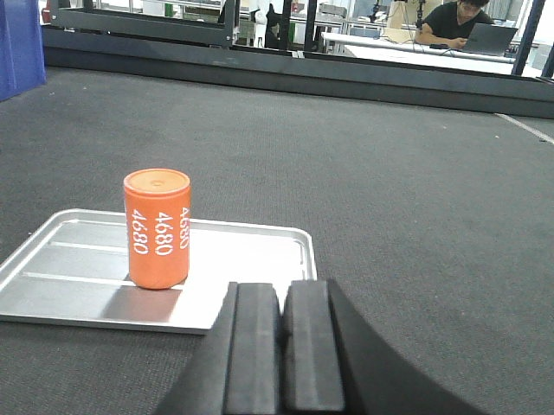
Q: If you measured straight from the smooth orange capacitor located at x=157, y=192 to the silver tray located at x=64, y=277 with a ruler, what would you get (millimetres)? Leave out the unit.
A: 103
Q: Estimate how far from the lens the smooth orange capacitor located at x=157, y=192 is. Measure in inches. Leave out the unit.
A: 11.6
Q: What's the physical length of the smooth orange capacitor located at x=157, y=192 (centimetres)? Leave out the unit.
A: 8.9
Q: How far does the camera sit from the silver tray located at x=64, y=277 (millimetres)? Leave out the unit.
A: 322
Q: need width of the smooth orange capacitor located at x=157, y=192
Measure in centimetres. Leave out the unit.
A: 4.2
